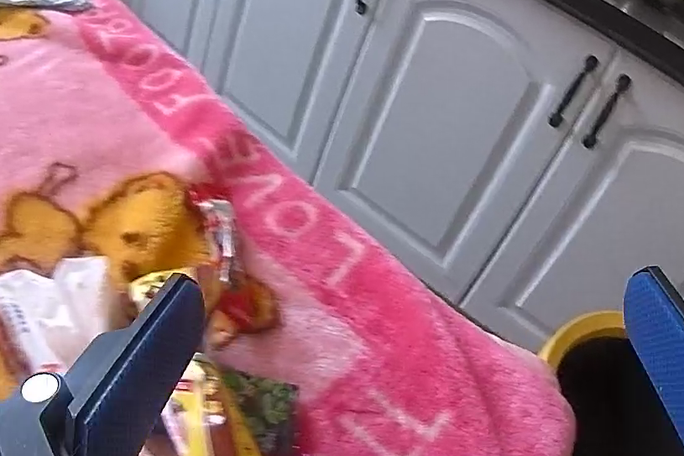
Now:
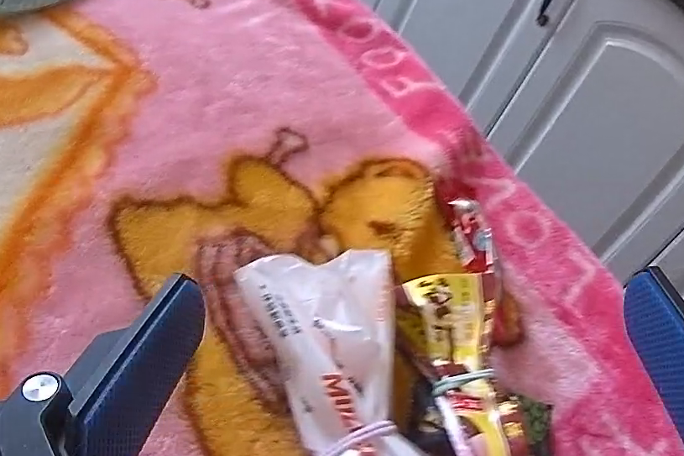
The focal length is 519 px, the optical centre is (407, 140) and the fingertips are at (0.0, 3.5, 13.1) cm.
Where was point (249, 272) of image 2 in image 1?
out of view
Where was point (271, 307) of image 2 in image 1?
[7, 314]
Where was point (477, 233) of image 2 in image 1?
[219, 229]
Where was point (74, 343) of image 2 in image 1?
out of view
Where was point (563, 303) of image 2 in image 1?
[326, 285]
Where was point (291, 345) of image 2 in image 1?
[22, 343]
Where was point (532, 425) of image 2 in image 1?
[270, 404]
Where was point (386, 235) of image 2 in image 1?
[134, 244]
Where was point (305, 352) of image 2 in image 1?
[32, 348]
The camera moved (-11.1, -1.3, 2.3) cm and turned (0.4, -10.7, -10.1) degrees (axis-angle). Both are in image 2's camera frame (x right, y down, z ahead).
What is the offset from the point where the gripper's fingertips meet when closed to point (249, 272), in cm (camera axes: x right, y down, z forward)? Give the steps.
In image 1: out of view, so can't triangulate
Depth: about 19.8 cm
Right of the camera: about -6.4 cm
Down from the camera: about 5.3 cm
From the fingertips = (right, down, depth) - fingertips = (-6.4, 5.3, 19.8) - (0.0, 3.5, 13.1) = (-6.4, 1.8, 6.7) cm
Between the fingers? no
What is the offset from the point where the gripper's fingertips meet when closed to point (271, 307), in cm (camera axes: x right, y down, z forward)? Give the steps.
In image 1: (7, 314)
Lens distortion: too large to triangulate
Depth: about 19.0 cm
Right of the camera: about -5.3 cm
Down from the camera: about 6.5 cm
From the fingertips = (right, down, depth) - fingertips = (-5.3, 6.5, 19.0) - (0.0, 3.5, 13.1) = (-5.3, 3.0, 5.9) cm
Between the fingers? no
